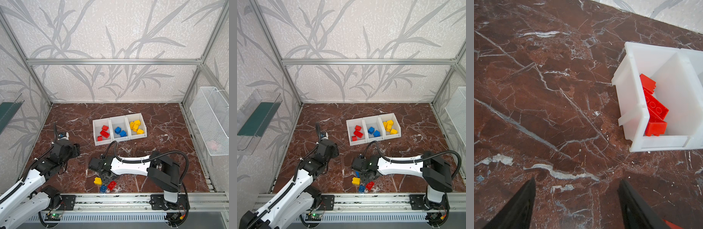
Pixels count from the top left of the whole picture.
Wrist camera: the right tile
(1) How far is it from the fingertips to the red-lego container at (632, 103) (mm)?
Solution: 172 millimeters
